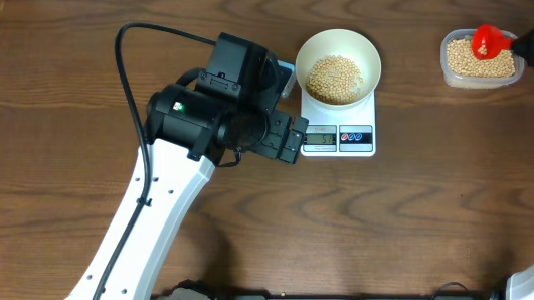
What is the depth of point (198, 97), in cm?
45.0
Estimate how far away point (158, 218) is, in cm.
41.2
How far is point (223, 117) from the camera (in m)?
0.45
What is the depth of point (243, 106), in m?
0.55
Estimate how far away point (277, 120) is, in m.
0.61
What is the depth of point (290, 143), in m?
0.62
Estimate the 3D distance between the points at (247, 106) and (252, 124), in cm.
2.4
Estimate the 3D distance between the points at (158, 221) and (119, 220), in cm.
3.6
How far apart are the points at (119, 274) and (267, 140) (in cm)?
26.5
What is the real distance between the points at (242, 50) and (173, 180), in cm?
15.9
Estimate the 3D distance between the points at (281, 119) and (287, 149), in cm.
4.5
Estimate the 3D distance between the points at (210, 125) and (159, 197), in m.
0.08
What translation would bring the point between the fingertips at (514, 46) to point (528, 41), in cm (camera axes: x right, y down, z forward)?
1.1, -0.3, -2.9
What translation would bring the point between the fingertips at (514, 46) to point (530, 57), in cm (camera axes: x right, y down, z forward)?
-1.4, 3.4, -8.7
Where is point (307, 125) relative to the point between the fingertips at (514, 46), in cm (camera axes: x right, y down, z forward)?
-35.8, 14.0, -17.2
